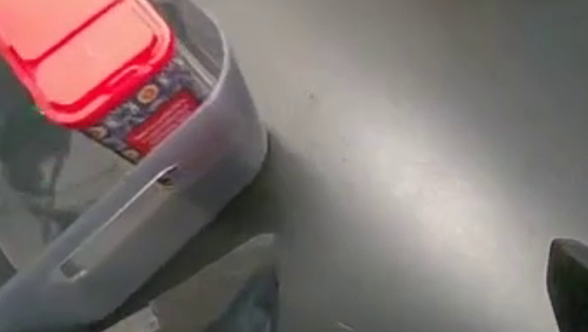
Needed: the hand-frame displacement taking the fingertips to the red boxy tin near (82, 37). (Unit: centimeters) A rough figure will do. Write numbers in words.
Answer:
Ten centimetres left, three centimetres up, nine centimetres forward.
